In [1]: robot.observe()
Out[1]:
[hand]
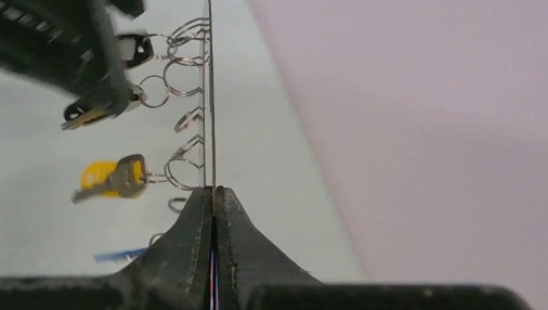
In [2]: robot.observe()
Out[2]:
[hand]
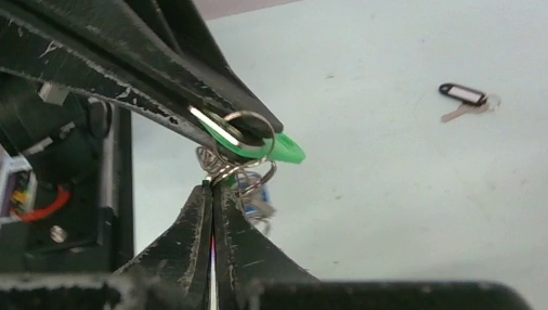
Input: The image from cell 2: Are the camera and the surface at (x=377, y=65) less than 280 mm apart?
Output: no
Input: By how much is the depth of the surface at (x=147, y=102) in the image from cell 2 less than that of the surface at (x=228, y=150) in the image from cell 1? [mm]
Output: 473 mm
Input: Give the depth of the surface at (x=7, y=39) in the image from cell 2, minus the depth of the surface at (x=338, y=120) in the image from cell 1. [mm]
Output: -625 mm
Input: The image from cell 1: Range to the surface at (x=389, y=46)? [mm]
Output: about 686 mm
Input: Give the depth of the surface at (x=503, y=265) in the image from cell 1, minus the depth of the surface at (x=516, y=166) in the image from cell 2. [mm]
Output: 180 mm
